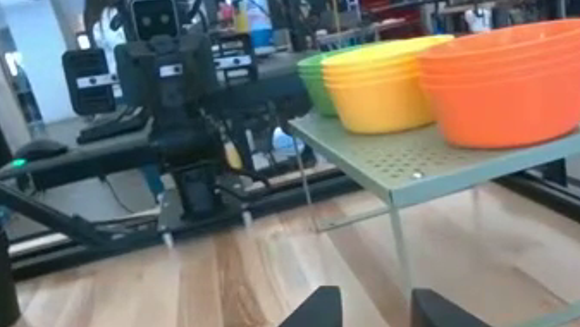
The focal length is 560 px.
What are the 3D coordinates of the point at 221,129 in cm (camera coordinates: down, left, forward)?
(-4.2, 8.8, 74.0)

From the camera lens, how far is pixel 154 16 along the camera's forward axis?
1.955ft

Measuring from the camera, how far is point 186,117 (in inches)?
27.96

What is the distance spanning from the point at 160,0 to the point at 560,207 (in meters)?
0.46

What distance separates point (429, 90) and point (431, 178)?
7.4 cm

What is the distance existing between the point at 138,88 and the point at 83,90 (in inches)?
2.25

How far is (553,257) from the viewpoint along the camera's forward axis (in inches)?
18.25

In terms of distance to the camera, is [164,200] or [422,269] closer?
[422,269]

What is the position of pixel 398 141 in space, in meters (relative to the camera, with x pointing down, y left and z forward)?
(-0.016, -0.084, 0.430)

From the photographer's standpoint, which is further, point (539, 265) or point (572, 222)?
point (572, 222)

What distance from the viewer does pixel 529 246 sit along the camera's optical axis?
0.49 metres

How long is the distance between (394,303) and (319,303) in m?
0.38

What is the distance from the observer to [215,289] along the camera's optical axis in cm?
56.6

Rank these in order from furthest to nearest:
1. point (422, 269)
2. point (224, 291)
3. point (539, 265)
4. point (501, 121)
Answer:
point (224, 291) > point (422, 269) > point (539, 265) > point (501, 121)

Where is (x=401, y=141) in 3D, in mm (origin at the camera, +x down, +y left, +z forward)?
(-16, -87, 427)

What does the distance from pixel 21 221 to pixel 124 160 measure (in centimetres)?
42.8

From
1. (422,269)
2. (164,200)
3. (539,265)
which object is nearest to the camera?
(539,265)

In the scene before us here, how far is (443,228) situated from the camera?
577mm

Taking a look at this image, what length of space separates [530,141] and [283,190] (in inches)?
18.50

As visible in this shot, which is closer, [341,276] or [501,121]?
[501,121]

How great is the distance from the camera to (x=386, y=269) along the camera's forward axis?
0.52 meters

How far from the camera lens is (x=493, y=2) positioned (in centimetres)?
317.6

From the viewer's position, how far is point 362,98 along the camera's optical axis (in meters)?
0.46
